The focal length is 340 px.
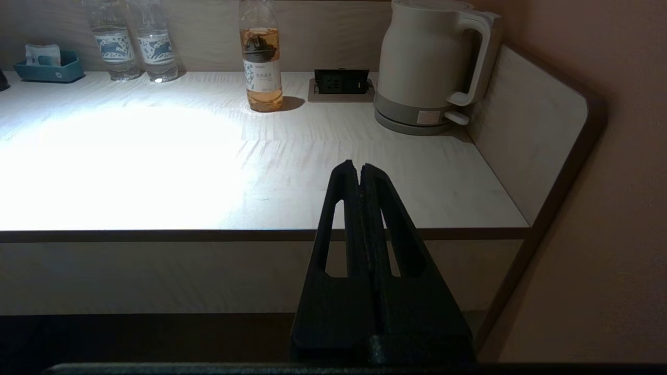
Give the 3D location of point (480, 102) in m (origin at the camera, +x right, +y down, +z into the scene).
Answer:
(0.219, -0.130, 0.508)

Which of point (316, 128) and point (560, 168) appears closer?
point (560, 168)

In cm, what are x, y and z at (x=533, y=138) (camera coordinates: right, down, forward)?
(22.9, -5.7, 38.7)

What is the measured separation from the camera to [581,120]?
1.045 feet

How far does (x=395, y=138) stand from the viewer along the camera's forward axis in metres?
0.547

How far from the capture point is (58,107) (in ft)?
2.060

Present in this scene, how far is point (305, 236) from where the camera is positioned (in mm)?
387

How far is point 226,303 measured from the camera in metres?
0.453

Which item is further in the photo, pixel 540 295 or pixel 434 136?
pixel 434 136

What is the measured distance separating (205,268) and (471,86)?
0.434 meters

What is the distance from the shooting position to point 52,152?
500 millimetres

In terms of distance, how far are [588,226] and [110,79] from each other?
90.6cm

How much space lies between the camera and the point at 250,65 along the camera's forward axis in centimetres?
57.0

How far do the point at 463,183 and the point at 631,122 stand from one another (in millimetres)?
194

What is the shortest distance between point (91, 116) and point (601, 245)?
2.520 ft

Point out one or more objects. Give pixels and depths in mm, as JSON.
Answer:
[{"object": "kettle", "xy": [432, 62], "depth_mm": 488}]

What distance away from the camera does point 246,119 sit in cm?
59.5

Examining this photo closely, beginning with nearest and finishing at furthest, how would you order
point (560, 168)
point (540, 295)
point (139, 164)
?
1. point (560, 168)
2. point (540, 295)
3. point (139, 164)
